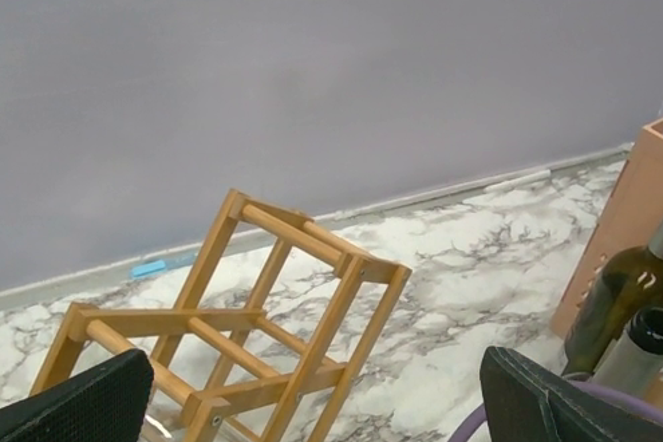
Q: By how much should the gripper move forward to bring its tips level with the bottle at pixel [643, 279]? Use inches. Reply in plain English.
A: Projected onto the approach axis, the distance from the fingertips to the bottle at pixel [643, 279] comes to 9 in.
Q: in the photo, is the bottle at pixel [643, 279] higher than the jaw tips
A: Yes.
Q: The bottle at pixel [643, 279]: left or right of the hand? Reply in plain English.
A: Relative to the end effector, the bottle at pixel [643, 279] falls on the right.
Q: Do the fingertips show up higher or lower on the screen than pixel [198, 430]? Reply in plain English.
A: In the picture, the fingertips appear higher than pixel [198, 430].
